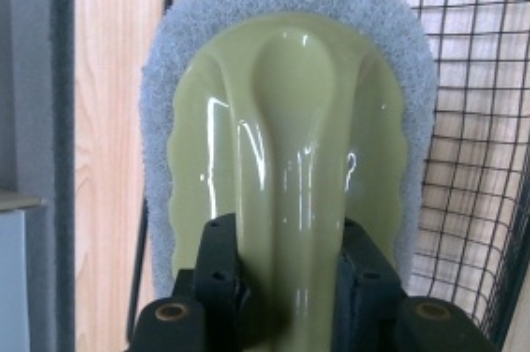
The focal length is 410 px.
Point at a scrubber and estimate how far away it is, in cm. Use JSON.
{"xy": [289, 85], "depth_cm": 7.9}
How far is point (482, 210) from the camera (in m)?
0.212
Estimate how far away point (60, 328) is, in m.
1.415
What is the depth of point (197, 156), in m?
0.096
